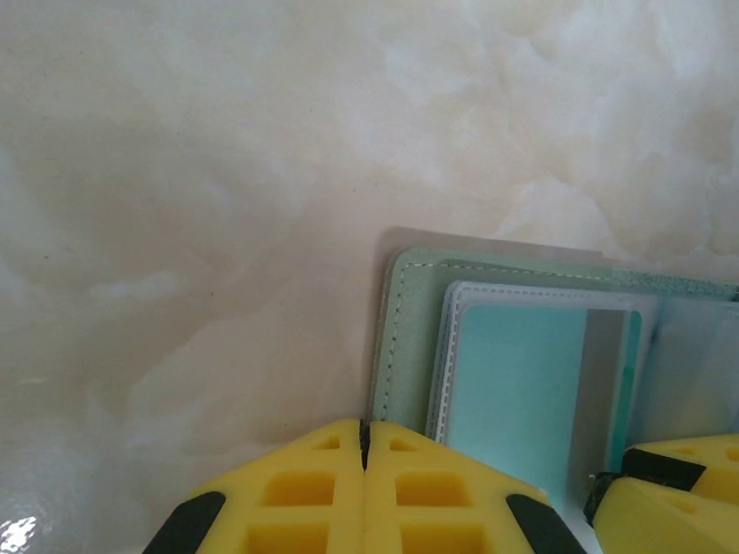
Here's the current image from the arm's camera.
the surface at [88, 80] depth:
2.8 inches
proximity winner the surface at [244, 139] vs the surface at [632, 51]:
the surface at [244, 139]
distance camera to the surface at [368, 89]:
3.4 inches
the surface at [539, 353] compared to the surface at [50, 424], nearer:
the surface at [50, 424]
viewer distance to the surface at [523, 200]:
4.0 inches
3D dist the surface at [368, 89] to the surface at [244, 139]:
1.0 inches
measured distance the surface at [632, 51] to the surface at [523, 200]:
1.8 inches
